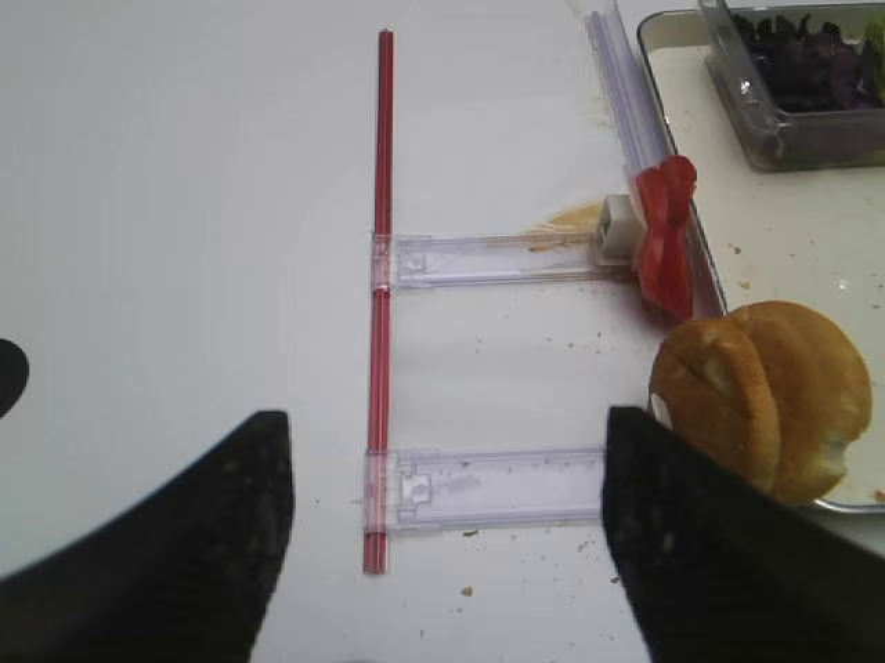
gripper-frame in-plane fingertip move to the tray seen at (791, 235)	209 mm to the right and 43 mm down.
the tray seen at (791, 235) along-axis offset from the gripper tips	288 mm.
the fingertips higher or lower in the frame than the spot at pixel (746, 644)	Higher.
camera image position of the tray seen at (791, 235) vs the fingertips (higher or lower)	Higher.
